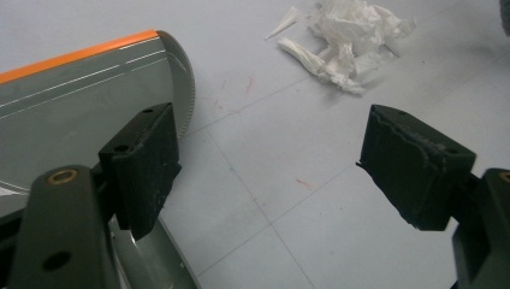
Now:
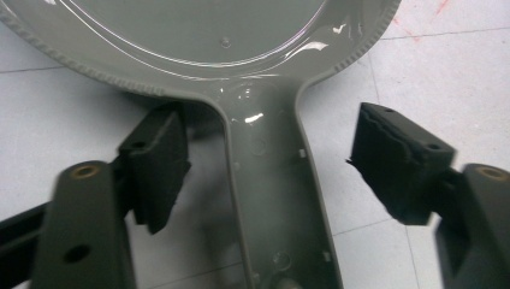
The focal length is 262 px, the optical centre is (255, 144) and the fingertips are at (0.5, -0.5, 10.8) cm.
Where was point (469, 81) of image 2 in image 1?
[284, 121]
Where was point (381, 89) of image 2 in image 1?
[225, 150]
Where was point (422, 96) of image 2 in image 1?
[256, 143]
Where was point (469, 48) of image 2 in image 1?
[276, 103]
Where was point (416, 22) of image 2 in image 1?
[235, 103]
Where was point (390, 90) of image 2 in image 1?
[232, 148]
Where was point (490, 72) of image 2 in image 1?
[296, 111]
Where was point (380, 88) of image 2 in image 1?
[224, 150]
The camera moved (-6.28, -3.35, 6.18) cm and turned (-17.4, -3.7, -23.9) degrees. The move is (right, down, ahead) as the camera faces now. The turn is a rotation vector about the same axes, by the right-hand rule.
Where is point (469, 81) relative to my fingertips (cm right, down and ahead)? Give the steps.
Same point in image 1: (284, 121)
Lens distortion: small
With the camera's turn undone = (284, 121) rotated by (17.4, 3.7, 23.9) degrees = (328, 57)
Shift in x = 328 - 469 = -141 px
Pixels from centre = 328 - 255 = 73 px
Depth = (focal length · move right - pixels from centre · move ahead) / shift = (262 · (-6.28) - 73 · 6.18) / (-141) = (-1645.36 - 451.14) / (-141) = -2096.5 / (-141) = 14.9 cm
Right of the camera ≈ 12.3 cm
Down from the camera ≈ -3.7 cm
From the fingertips = (right, down, depth) - fingertips = (12.3, -3.7, 14.9) - (0.5, -0.5, 10.8) = (11.8, -3.2, 4.1) cm
Between the fingers? no
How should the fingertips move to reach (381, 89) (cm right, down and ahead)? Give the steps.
Same point in image 1: (225, 150)
Lens distortion: small
With the camera's turn undone = (225, 150) rotated by (17.4, 3.7, 23.9) degrees = (258, 61)
Shift in x = 258 - 381 = -123 px
Pixels from centre = 258 - 255 = 3 px
Depth = (focal length · move right - pixels from centre · move ahead) / shift = (262 · (-6.28) - 3 · 6.18) / (-123) = (-1645.36 - 18.54) / (-123) = -1663.9 / (-123) = 13.5 cm
Right of the camera = (x - centre x) · depth / focal length = (381 - 255) · 13.5 / 262 = 6.5 cm
Down from the camera = (y - centre y) · depth / focal length = (89 - 144) · 13.5 / 262 = -2.8 cm
From the fingertips = (right, down, depth) - fingertips = (6.5, -2.8, 13.5) - (0.5, -0.5, 10.8) = (6.0, -2.3, 2.7) cm
Between the fingers? no
